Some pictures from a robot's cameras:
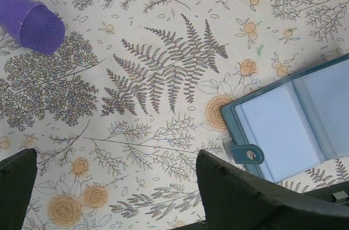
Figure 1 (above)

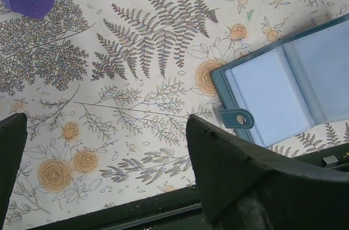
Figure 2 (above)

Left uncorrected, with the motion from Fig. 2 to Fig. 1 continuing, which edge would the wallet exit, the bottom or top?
Bottom.

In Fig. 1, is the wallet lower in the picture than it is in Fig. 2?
Yes.

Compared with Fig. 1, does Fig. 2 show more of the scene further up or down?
Down.

